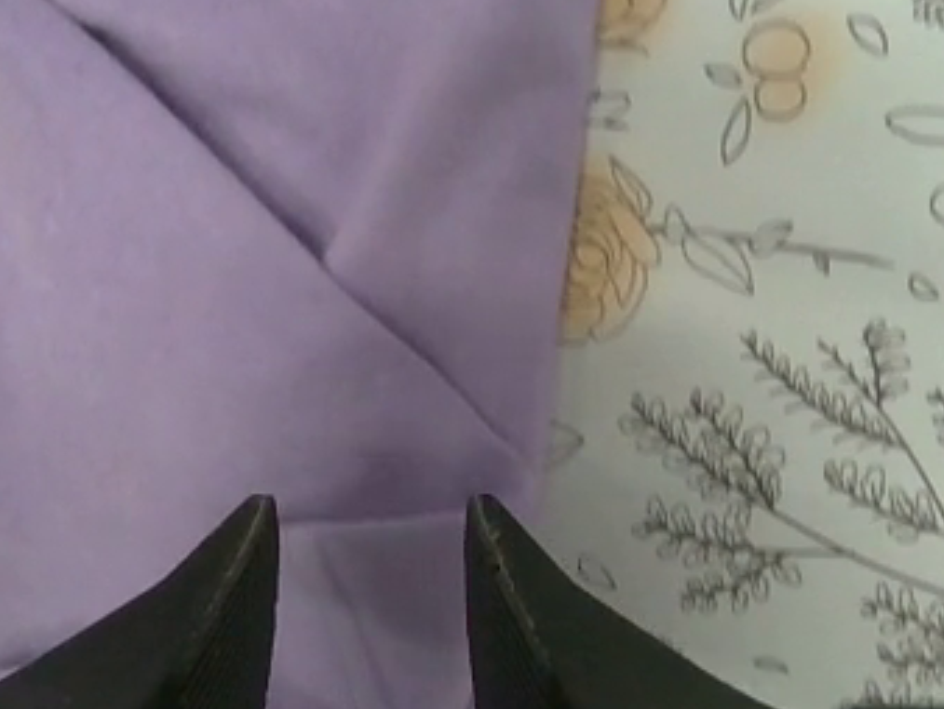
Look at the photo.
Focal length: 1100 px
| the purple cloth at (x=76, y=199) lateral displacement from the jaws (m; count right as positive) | -0.051 |
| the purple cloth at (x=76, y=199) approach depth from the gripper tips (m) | 0.064 |
